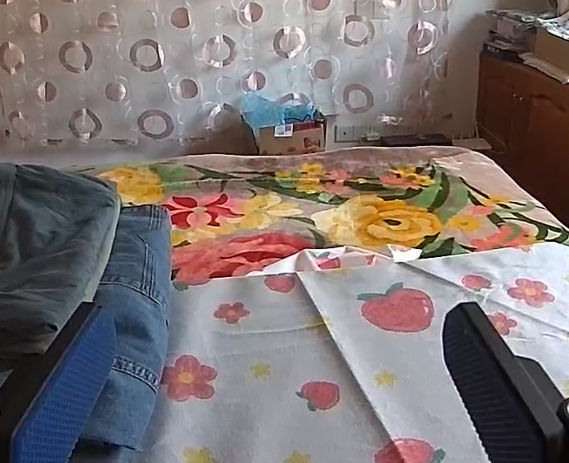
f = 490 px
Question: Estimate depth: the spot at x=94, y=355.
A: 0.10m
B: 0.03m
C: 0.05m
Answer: A

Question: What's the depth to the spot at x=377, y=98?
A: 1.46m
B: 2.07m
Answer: B

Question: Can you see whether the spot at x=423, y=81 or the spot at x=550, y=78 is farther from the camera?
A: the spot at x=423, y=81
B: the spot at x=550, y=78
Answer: A

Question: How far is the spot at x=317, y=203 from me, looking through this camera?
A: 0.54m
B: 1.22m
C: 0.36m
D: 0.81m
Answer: B

